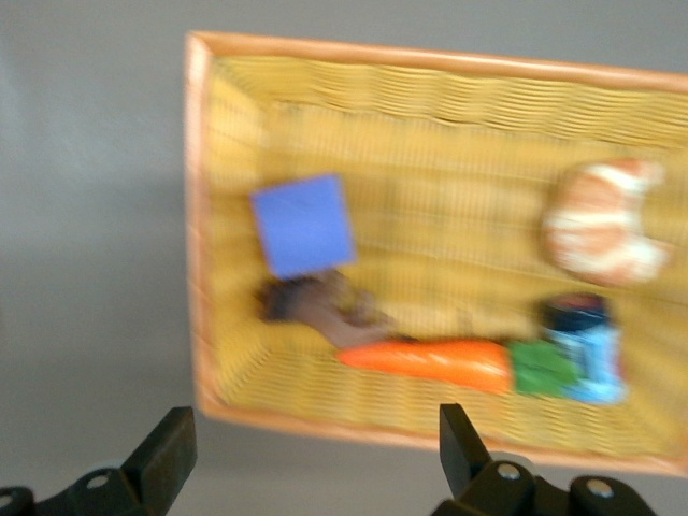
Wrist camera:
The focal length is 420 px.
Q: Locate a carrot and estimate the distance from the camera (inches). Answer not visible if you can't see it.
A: (430, 360), 14.0 in
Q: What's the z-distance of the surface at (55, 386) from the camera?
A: 16.4 in
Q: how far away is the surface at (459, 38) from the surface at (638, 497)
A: 12.9 in
